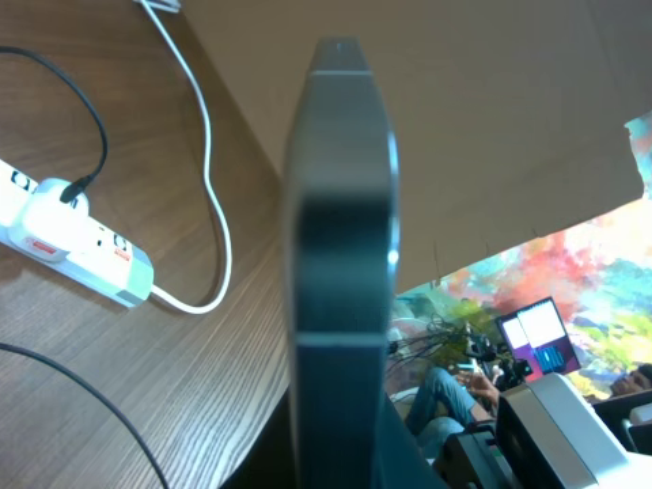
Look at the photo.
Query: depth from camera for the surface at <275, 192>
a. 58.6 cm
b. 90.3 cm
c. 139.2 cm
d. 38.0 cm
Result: b
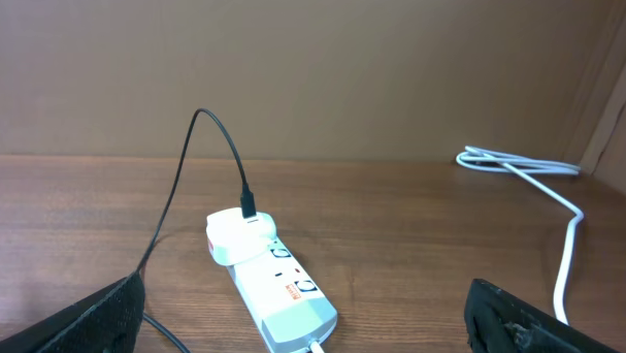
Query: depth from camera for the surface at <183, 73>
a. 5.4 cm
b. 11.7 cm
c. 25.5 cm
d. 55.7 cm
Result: d
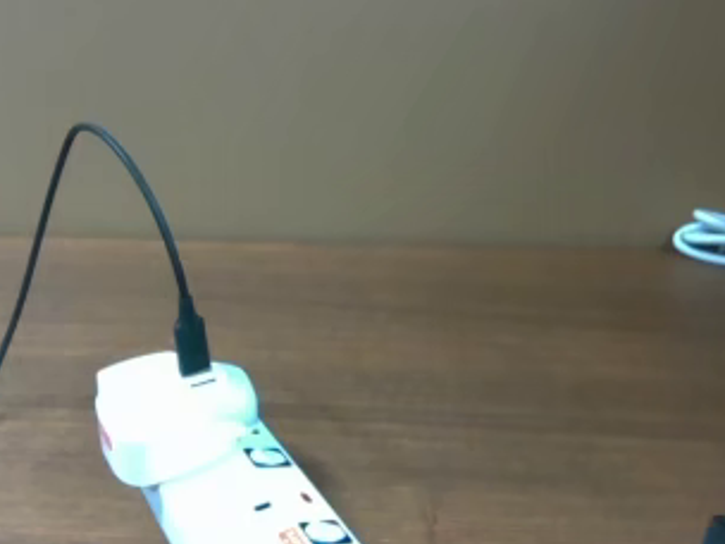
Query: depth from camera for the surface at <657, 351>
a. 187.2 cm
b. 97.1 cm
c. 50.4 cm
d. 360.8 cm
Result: c
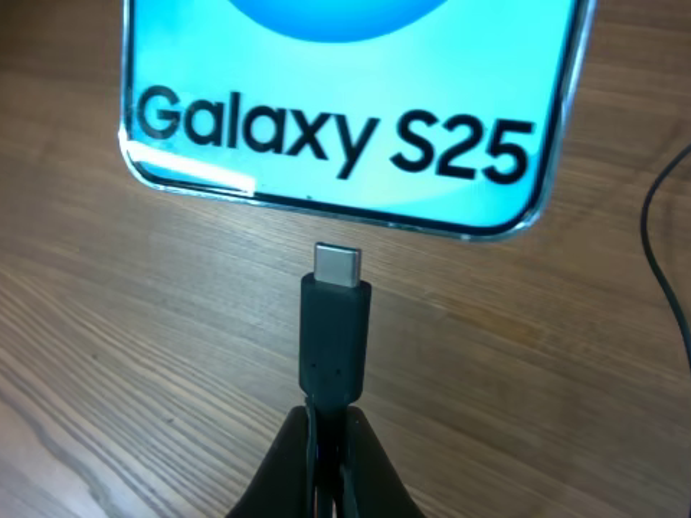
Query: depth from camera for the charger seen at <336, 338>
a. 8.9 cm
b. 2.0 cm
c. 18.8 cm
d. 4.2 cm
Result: a
